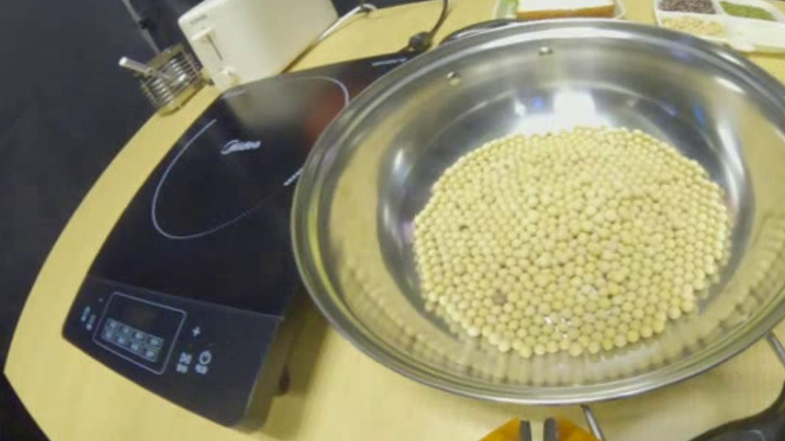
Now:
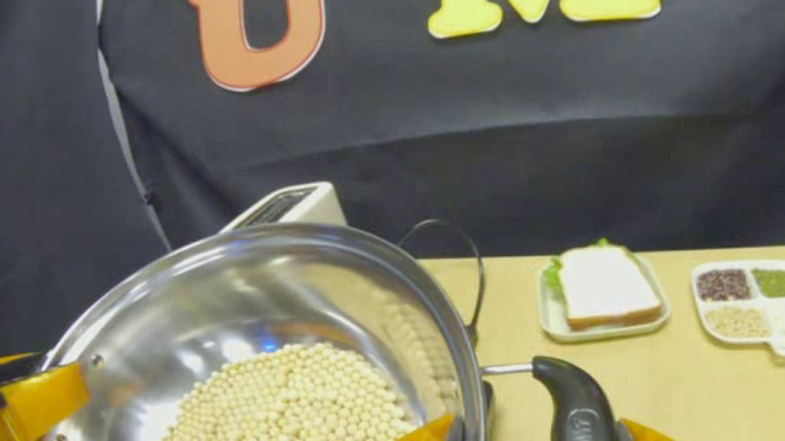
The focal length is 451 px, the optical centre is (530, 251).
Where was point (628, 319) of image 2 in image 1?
[579, 13]
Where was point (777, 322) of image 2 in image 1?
[740, 34]
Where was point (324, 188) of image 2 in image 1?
out of view
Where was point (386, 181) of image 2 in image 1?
out of view
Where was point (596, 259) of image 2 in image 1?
out of view
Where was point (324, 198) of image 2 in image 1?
out of view
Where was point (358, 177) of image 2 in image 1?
out of view
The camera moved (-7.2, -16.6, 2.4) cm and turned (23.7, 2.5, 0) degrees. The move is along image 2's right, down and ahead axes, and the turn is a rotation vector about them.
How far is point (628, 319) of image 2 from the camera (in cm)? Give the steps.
In image 1: (579, 13)
Lens distortion: too large to triangulate
Depth by eye ~ 48.7 cm
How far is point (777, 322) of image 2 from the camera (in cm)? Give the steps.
In image 1: (740, 34)
Lens distortion: too large to triangulate
Depth by eye ~ 45.1 cm
